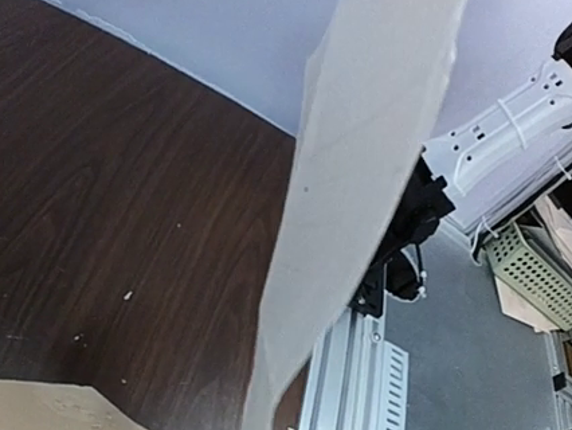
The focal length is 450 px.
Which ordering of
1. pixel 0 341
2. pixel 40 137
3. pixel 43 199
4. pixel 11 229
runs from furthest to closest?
pixel 40 137
pixel 43 199
pixel 11 229
pixel 0 341

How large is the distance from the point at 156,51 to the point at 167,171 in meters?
0.241

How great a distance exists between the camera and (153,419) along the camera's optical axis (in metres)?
0.307

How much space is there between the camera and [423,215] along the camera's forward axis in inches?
18.37

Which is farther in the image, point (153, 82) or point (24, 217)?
point (153, 82)

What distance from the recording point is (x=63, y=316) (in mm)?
318

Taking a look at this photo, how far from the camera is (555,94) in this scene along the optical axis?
1.312 ft

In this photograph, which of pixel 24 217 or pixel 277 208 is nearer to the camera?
pixel 24 217

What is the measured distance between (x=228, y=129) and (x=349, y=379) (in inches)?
13.60

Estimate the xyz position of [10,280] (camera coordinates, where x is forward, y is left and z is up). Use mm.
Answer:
(309, 218, -49)

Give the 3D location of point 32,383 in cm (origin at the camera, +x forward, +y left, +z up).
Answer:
(25.1, 16.6, -11.0)

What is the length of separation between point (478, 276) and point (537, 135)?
1.161 feet

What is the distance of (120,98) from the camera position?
510mm

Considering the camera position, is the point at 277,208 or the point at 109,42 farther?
the point at 109,42

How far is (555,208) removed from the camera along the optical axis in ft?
2.565

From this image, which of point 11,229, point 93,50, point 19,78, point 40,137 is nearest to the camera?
point 11,229

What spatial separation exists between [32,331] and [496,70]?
26.06 inches

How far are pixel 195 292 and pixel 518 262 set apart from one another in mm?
571

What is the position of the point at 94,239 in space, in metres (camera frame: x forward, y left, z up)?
(0.376, 0.169, -0.020)

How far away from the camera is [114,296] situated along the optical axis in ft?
1.162

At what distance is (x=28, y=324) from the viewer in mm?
297

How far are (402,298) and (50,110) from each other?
18.69 inches

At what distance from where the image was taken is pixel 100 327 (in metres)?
0.330
